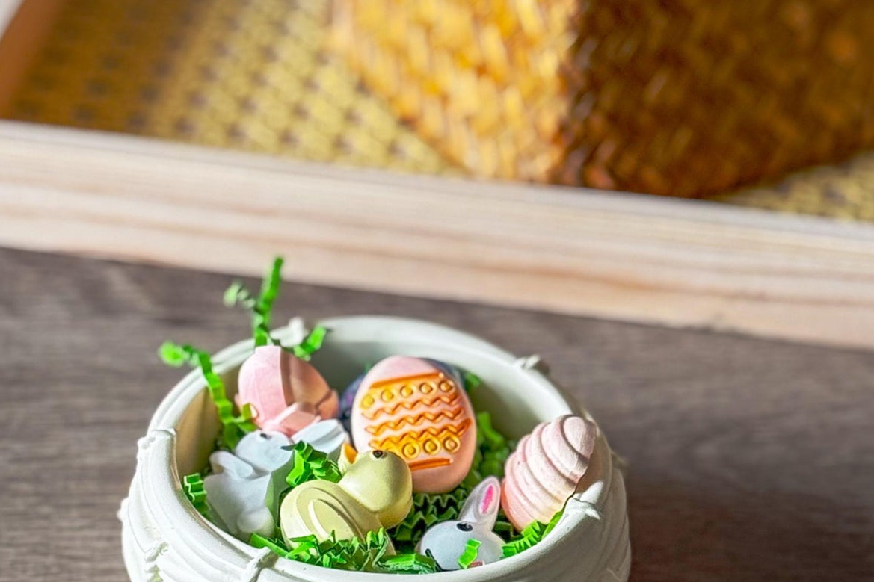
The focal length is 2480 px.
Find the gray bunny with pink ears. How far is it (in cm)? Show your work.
Location: (468, 530)
Endpoints: (437, 564), (500, 486)
Apparent span = √((500 - 437)² + (564 - 486)²) = 100 px
Physical span ≈ 2.3 cm
Depth = focal length × physical span / apparent span = 2480 × 2.3 / 100 = 57.0 cm
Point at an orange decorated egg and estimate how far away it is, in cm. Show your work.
Location: (416, 420)
Endpoints: (373, 365), (463, 477)
Apparent span = √((463 - 373)² + (477 - 365)²) = 144 px
Physical span ≈ 3.4 cm
Depth = focal length × physical span / apparent span = 2480 × 3.4 / 144 = 58.6 cm
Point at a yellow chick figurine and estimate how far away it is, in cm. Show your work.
Location: (351, 500)
Endpoints: (281, 525), (412, 477)
Apparent span = √((412 - 281)² + (525 - 477)²) = 140 px
Physical span ≈ 3.1 cm
Depth = focal length × physical span / apparent span = 2480 × 3.1 / 140 = 54.9 cm
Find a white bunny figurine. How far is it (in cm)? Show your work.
Location: (261, 474)
Endpoints: (214, 513), (336, 420)
Apparent span = √((336 - 214)² + (513 - 420)²) = 153 px
Physical span ≈ 3.5 cm
Depth = focal length × physical span / apparent span = 2480 × 3.5 / 153 = 56.7 cm
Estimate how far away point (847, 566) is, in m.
0.632
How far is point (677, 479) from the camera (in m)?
0.658
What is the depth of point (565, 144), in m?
0.727
